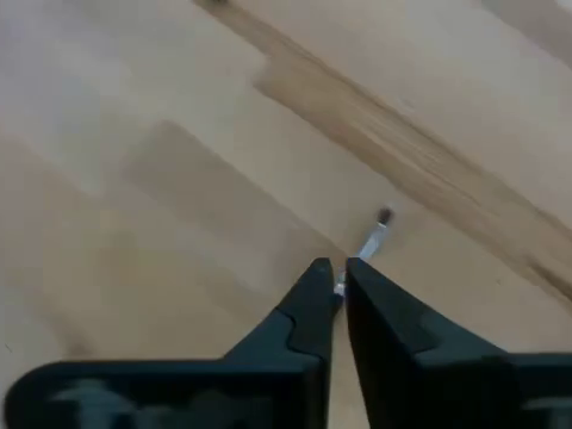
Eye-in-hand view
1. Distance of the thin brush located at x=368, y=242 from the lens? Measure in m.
0.147
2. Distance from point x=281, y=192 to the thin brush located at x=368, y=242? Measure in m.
0.039
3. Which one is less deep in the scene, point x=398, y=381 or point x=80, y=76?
point x=398, y=381
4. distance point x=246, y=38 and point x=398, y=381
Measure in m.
0.141
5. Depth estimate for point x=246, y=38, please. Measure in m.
0.158
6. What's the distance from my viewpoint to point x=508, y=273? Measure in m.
0.141
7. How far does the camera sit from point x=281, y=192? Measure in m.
0.152
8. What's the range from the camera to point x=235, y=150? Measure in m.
0.155
